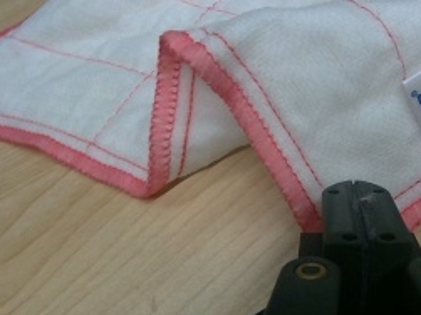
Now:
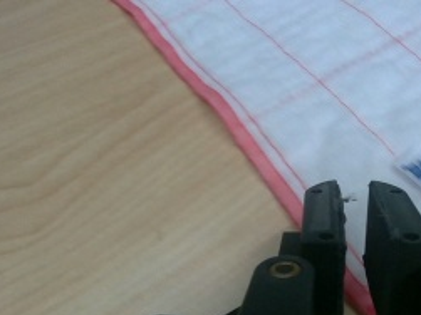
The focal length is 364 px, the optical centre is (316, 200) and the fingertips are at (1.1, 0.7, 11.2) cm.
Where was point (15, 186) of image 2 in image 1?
out of view
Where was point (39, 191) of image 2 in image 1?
[1, 252]
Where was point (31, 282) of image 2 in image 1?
out of view
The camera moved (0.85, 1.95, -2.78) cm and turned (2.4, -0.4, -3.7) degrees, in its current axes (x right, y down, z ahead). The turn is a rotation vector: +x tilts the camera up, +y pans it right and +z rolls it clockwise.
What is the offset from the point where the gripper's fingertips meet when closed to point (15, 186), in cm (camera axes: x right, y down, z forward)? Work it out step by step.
Match in image 1: out of view, so can't triangulate
Estimated depth ≈ 15.2 cm
Right of the camera = (x - centre x) * depth / focal length = (15 - 316) * 15.2 / 364 = -12.6 cm
Down from the camera = (y - centre y) * depth / focal length = (186 - 200) * 15.2 / 364 = -0.6 cm
From the fingertips = (right, down, depth) - fingertips = (-12.6, -0.6, 15.2) - (1.1, 0.7, 11.2) = (-13.7, -1.3, 4.0) cm
Would the fingertips close on that exact spot? no
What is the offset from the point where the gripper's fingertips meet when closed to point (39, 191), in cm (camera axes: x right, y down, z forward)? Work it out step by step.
Match in image 1: (1, 252)
Lens distortion: small
With the camera's turn undone = (1, 252) rotated by (-2.4, 0.4, 3.7) degrees = (0, 247)
Parallax in y = 247 - 191 = 56 px
Pixels from centre = 247 - 200 = 47 px
Depth = (focal length * move down - pixels from centre * move ahead) / parallax = (364 * 1.95 - 47 * (-2.78)) / 56 = (709.8 - (-130.66)) / 56 = 840.46 / 56 = 15.0 cm
Right of the camera ≈ -11.6 cm
Down from the camera ≈ -0.4 cm
From the fingertips = (right, down, depth) - fingertips = (-11.6, -0.4, 15.0) - (1.1, 0.7, 11.2) = (-12.7, -1.1, 3.8) cm
Would the fingertips close on that exact spot? no
